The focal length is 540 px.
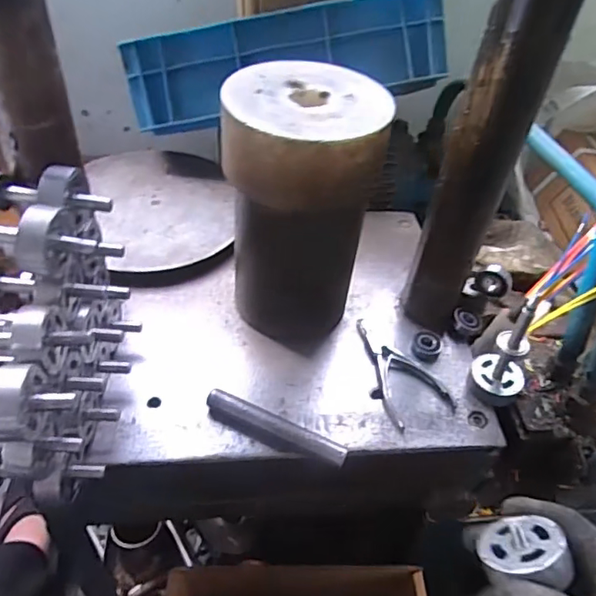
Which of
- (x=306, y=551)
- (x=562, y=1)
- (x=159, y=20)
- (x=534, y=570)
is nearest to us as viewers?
(x=534, y=570)

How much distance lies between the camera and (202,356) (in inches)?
23.05

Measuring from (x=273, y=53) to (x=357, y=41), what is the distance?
11.3 centimetres

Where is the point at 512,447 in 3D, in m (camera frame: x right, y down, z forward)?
(0.285, 0.199, 0.715)

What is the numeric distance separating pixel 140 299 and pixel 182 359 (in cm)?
9.5

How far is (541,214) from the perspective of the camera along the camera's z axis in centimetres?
112.9

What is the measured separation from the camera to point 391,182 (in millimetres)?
934

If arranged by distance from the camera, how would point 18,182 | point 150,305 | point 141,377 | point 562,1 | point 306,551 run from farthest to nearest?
point 306,551 > point 150,305 > point 141,377 > point 18,182 > point 562,1

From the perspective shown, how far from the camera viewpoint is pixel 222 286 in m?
0.648

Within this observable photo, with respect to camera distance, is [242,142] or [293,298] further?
[293,298]

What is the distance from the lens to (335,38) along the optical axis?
0.713 meters

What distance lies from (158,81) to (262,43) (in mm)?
150

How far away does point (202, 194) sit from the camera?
0.752m

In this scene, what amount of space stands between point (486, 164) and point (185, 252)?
14.07 inches

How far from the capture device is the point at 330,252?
50.7 cm

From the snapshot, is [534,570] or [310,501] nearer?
[534,570]

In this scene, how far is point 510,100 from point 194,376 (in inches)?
15.61

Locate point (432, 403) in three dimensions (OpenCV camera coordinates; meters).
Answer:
(0.139, 0.109, 0.557)

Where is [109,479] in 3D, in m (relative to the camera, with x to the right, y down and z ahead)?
(-0.272, 0.262, 0.778)

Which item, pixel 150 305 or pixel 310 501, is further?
pixel 310 501

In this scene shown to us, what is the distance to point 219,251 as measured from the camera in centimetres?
65.9

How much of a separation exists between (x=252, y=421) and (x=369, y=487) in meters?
0.386

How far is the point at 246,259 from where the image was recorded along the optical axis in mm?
567
